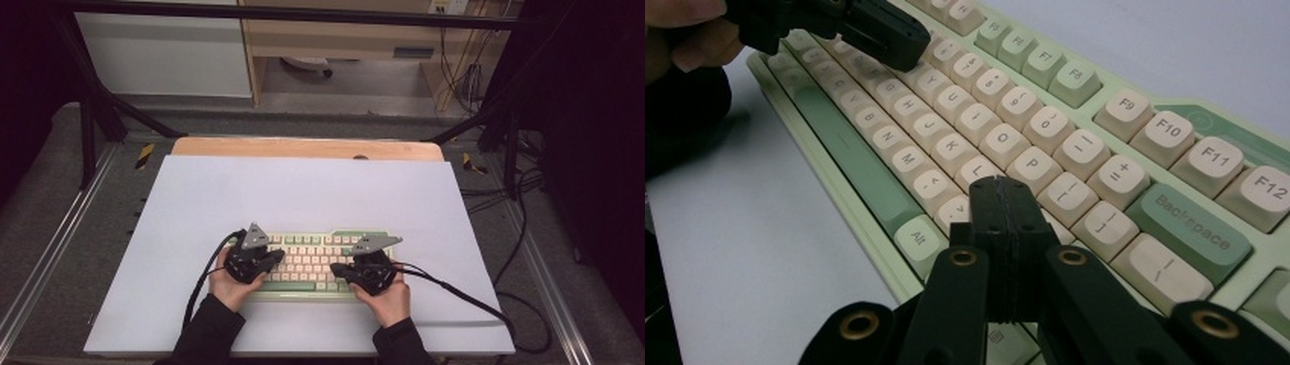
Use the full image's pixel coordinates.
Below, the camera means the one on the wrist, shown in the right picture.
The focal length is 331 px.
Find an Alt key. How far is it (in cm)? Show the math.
Pixel: (916, 234)
Edges: (906, 258), (937, 231)
Size in the image = √((937 − 906)² + (258 − 231)²) = 41 px
Physical size ≈ 1.6 cm
Distance = focal length × physical size ÷ size in the image = 331 × 1.6 ÷ 41 = 12.9 cm
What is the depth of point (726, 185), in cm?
20.0
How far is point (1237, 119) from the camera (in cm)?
13.3
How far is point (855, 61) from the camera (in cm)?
19.5
